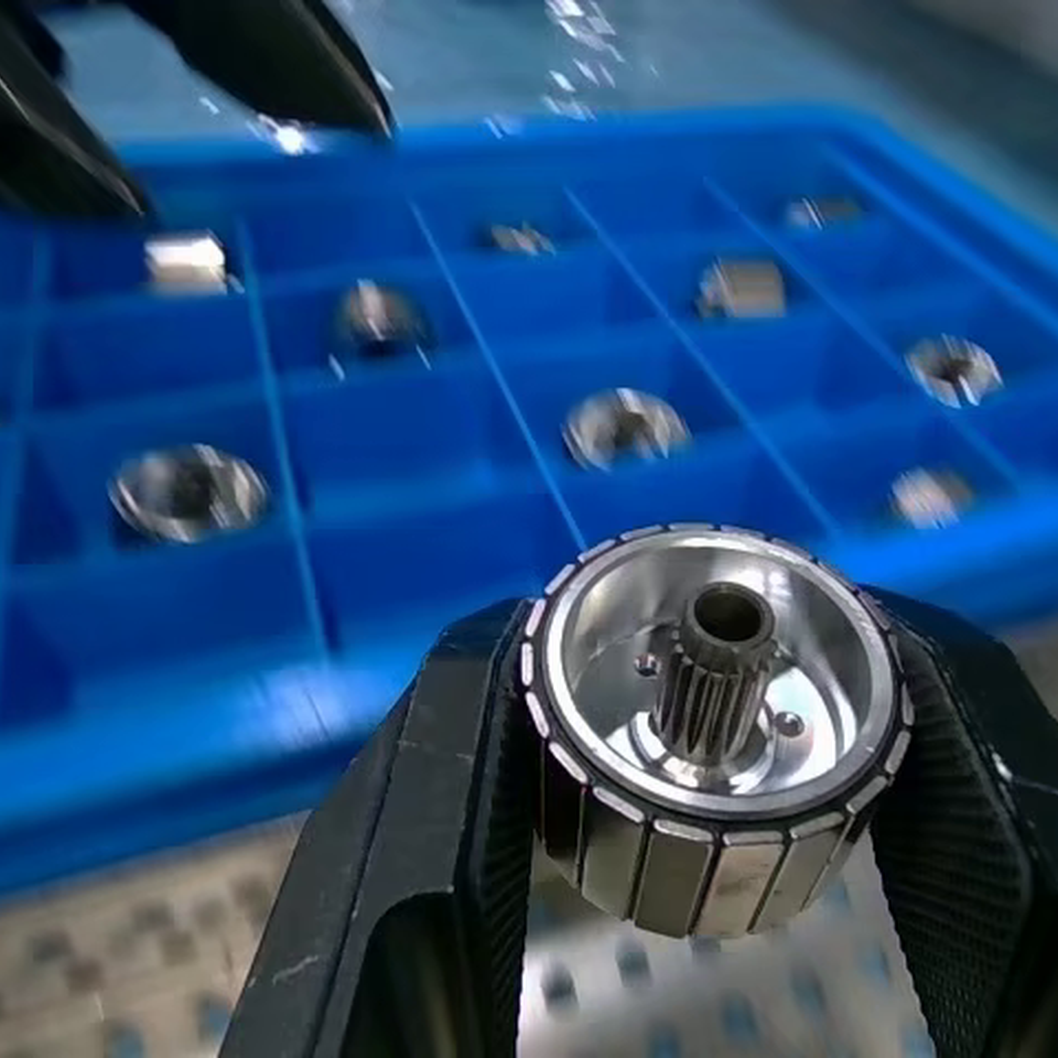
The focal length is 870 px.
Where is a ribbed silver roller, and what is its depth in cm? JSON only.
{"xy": [717, 704], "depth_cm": 7.3}
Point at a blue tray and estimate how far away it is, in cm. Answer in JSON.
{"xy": [16, 699], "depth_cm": 15.2}
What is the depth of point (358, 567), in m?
0.187
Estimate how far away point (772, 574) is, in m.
0.087
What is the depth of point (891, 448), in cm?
23.1
